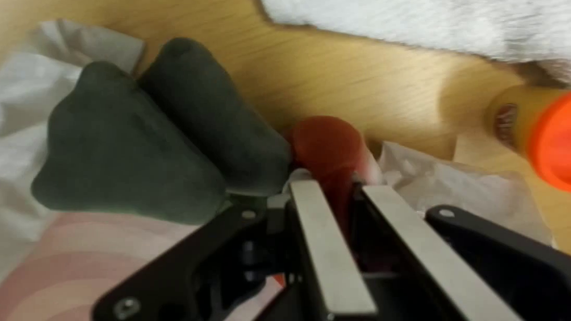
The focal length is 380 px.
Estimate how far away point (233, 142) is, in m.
0.160
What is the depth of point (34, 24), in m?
0.221
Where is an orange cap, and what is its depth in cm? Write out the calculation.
Pixel: (556, 135)
Edges: (555, 100), (555, 186)
Apparent size = 186 - 100 = 86 px
True size ≈ 4.3 cm
Distance from the camera = focal length · true size / apparent size = 380 · 4.3 / 86 = 19.0 cm
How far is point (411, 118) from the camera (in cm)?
23.3
